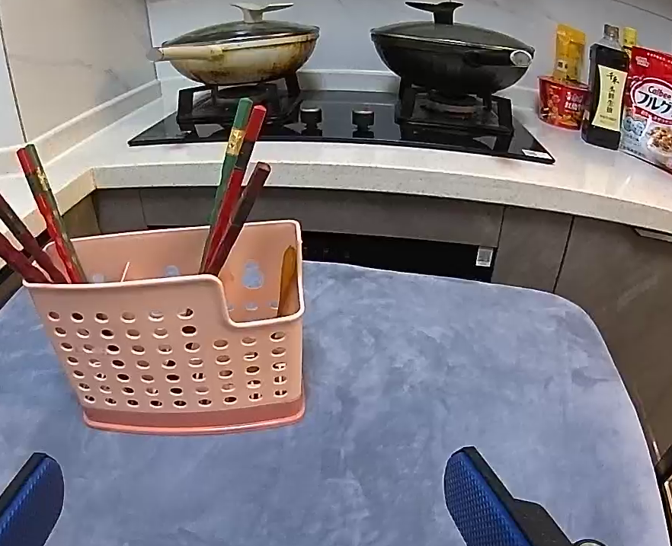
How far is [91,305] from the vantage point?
271mm

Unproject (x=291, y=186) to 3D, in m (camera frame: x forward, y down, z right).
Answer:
(0.709, -0.131, -0.065)

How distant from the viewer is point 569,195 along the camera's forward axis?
659mm

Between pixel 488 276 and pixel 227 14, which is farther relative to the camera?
pixel 227 14

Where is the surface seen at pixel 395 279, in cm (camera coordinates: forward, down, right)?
(53.8, 0.7, 6.8)

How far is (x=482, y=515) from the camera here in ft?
0.314

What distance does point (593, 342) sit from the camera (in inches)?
18.12

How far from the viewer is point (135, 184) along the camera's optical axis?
0.731 meters

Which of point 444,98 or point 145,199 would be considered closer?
point 145,199

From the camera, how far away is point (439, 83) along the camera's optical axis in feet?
2.683

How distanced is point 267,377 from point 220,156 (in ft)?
1.622

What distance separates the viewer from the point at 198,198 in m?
0.747

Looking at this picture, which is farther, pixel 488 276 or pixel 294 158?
pixel 488 276

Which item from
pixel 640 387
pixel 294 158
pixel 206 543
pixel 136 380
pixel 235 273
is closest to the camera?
pixel 206 543

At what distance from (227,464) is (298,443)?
5.7 cm

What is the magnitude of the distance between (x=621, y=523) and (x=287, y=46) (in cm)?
87.3

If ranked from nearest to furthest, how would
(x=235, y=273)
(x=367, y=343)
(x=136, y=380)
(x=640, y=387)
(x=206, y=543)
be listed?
(x=206, y=543) < (x=136, y=380) < (x=235, y=273) < (x=367, y=343) < (x=640, y=387)

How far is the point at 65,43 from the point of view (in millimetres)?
779

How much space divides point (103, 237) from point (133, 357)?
92 mm

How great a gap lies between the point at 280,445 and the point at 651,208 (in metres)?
0.682

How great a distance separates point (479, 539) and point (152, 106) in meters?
1.243

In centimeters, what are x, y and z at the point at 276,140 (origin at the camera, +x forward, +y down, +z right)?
(78.5, -22.8, -9.5)

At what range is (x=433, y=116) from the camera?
893mm
